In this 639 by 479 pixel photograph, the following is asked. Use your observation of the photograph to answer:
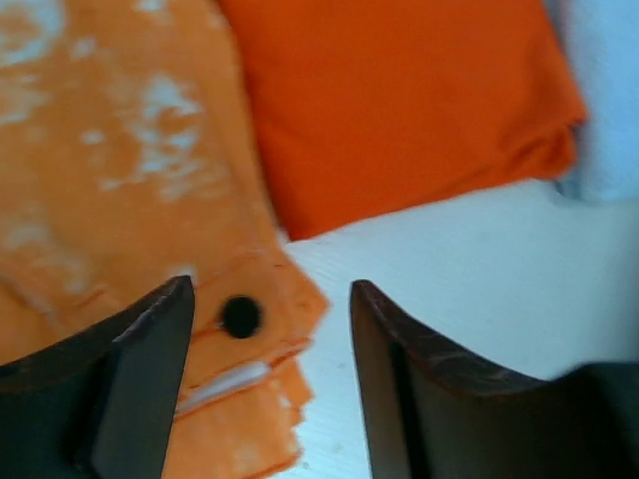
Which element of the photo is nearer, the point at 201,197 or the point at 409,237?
the point at 201,197

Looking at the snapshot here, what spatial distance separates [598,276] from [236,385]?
0.270m

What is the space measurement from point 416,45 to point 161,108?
0.140m

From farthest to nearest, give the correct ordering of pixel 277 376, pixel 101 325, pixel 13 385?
pixel 277 376 → pixel 101 325 → pixel 13 385

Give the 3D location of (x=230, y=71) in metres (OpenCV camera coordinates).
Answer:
(-0.039, -0.072, 0.200)

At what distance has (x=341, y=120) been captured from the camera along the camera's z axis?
230 mm

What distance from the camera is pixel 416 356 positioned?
0.086 m

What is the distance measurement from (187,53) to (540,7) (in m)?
0.215

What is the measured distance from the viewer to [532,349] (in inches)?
12.39

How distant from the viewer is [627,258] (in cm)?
34.9

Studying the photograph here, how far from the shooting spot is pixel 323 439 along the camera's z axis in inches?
10.03

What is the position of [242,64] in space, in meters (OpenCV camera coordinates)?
(-0.035, -0.078, 0.208)

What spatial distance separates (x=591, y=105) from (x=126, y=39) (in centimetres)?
25.7

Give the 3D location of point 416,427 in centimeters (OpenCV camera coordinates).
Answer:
(1.5, 2.9, 7.5)

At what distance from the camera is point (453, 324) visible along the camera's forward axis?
28.8cm

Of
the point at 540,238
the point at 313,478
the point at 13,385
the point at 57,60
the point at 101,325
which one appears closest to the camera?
the point at 13,385

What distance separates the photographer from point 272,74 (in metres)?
0.213

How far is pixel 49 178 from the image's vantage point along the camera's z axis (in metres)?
0.169

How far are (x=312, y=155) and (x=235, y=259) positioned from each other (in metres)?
0.063

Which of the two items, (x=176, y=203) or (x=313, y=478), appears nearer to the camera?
(x=176, y=203)

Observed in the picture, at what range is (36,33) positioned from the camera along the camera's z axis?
0.165 metres

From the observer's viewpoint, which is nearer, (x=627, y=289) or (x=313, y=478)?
(x=313, y=478)

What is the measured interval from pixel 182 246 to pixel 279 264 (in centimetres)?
4.3
